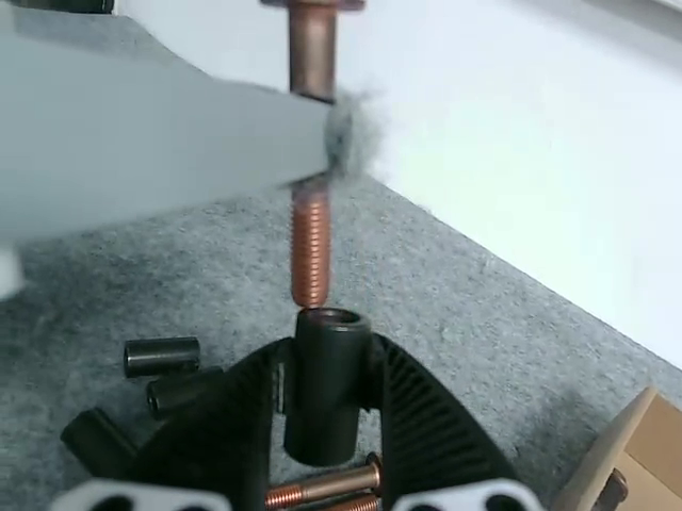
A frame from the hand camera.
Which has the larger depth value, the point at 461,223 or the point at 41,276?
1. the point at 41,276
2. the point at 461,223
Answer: 2
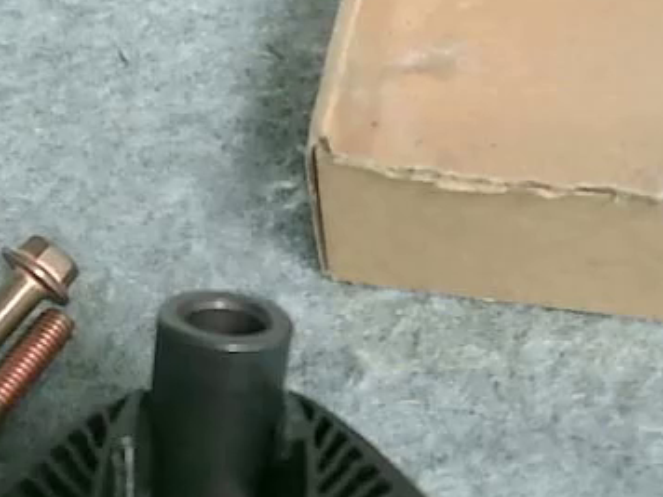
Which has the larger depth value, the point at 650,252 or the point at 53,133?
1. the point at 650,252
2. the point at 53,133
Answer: 2
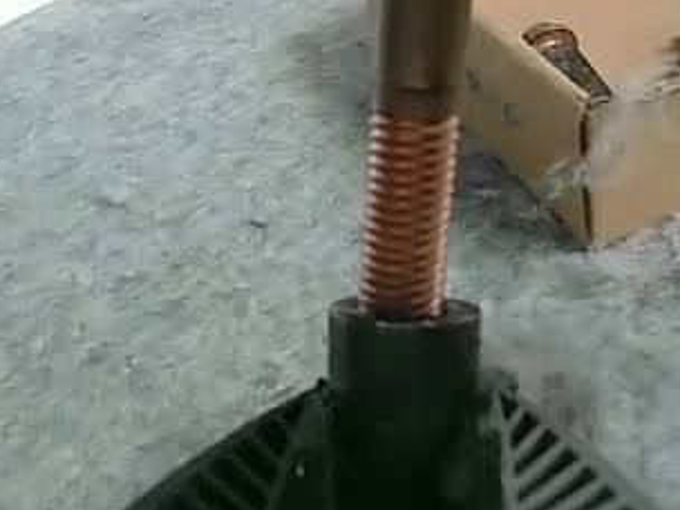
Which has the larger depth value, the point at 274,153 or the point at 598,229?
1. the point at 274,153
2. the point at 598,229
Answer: 1
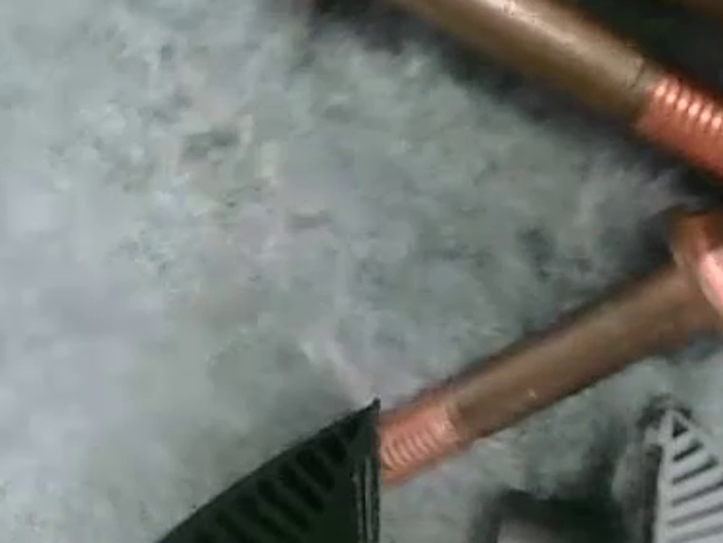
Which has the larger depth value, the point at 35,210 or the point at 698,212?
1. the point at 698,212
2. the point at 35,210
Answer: 2
